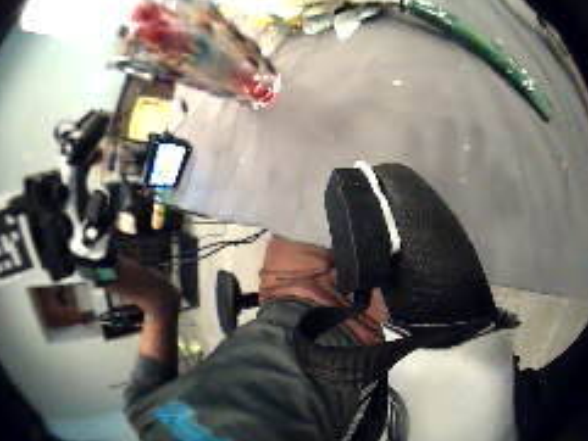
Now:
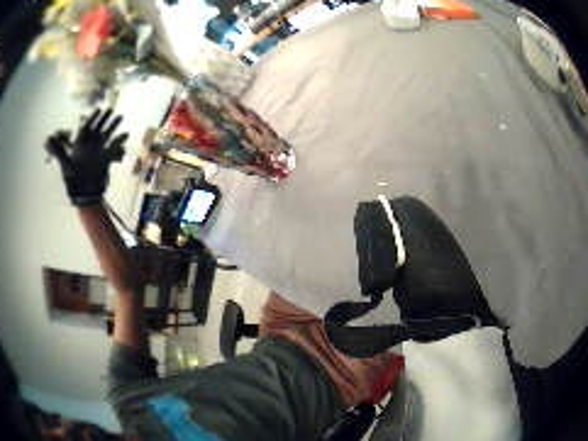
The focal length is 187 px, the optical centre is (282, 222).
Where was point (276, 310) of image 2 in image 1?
[276, 270]
